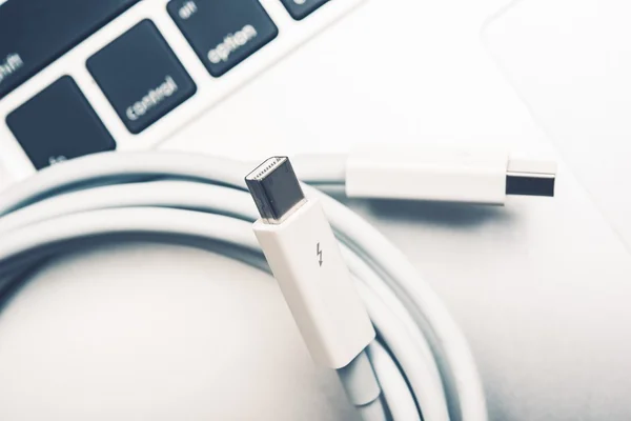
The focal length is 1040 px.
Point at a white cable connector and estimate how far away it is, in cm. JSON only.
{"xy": [309, 266], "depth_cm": 14.4}
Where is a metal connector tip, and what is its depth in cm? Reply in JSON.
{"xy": [275, 188], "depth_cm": 13.7}
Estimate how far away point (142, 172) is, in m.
0.171
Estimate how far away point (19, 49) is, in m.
0.183
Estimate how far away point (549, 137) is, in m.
0.174
